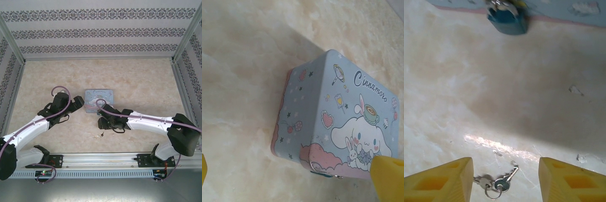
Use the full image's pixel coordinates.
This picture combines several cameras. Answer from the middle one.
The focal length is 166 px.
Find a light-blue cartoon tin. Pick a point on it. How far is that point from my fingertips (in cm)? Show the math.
Where the fingertips would meet: pixel (288, 162), depth ≈ 9.4 cm
Light-blue cartoon tin: pixel (340, 122), depth ≈ 17.5 cm
Forward = object depth − fingertip depth = 17.5 − 9.4 = 8.1 cm
Right of the fingertips ≈ 5.6 cm
Down from the fingertips ≈ -1.3 cm
Total distance = √(forward² + right² + down²) = √(8.1² + 5.6² + (-1.3)²) = 9.9 cm
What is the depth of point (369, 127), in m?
0.206
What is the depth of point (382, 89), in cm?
23.5
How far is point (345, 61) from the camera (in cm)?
19.0
